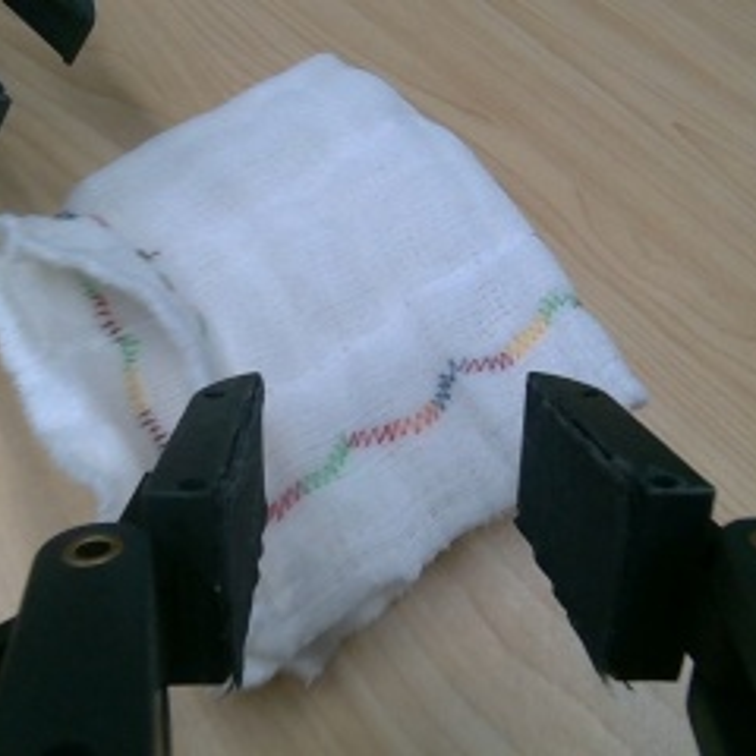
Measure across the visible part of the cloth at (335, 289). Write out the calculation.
True size ≈ 12.6 cm
Opposite edges: (96, 489), (483, 167)
Size in pixels = √((483 − 96)² + (489 − 167)²) = 503 px
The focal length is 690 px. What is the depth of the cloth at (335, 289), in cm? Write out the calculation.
Distance = focal length × true size ÷ size in pixels = 690 × 12.6 ÷ 503 = 17.3 cm
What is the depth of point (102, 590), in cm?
6.3
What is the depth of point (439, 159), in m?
0.181
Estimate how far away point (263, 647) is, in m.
0.140
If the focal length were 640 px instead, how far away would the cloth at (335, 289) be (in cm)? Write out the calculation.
Distance = focal length × true size ÷ size in pixels = 640 × 12.6 ÷ 503 = 16.0 cm
